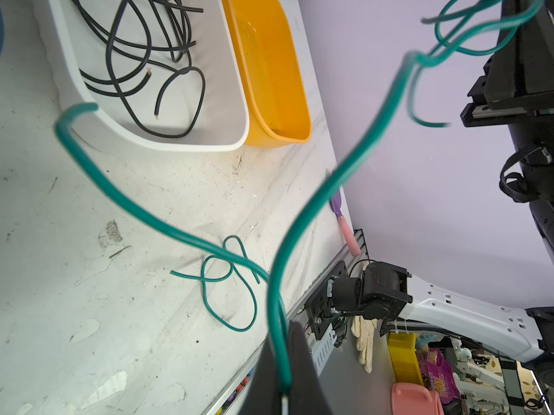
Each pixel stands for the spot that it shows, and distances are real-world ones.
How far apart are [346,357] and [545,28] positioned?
55.1 centimetres

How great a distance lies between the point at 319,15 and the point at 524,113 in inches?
27.50

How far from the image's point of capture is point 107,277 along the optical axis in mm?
197

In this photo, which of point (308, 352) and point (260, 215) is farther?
point (260, 215)

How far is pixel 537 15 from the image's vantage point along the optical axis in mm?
148

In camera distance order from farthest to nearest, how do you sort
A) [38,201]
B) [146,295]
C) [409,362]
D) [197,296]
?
1. [409,362]
2. [197,296]
3. [146,295]
4. [38,201]

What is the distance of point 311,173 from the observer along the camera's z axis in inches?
20.94

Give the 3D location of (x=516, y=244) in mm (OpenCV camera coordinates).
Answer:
(587, 84, 547)

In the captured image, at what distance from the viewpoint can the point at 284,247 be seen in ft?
0.288

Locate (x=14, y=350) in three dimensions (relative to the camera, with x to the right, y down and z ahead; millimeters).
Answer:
(-163, 83, 153)

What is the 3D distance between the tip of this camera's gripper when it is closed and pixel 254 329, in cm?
24.2

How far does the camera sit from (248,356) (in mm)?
297

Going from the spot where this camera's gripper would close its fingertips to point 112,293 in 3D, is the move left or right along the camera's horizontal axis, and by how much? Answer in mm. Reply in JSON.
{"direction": "left", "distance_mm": 137}

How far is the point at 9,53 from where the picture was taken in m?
0.173

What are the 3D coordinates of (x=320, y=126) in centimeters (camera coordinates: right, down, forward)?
(11.9, -20.7, 62.6)

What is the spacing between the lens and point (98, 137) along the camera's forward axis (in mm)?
177

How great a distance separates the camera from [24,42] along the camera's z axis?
0.589 feet

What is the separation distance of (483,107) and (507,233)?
534 millimetres

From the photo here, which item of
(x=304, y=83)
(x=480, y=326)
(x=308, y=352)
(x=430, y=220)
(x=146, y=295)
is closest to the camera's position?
(x=308, y=352)

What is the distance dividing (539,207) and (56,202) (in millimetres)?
455

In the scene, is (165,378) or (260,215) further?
(260,215)

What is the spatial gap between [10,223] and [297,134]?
0.358 meters

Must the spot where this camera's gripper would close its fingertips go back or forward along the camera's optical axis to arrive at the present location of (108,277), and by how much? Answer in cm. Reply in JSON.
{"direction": "forward", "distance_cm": 10.2}

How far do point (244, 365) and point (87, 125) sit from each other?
0.928ft

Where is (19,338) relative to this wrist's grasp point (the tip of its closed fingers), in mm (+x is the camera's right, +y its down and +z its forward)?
(-165, 28, 60)

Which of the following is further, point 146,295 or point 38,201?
point 146,295

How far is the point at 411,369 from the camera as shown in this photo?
2.361ft
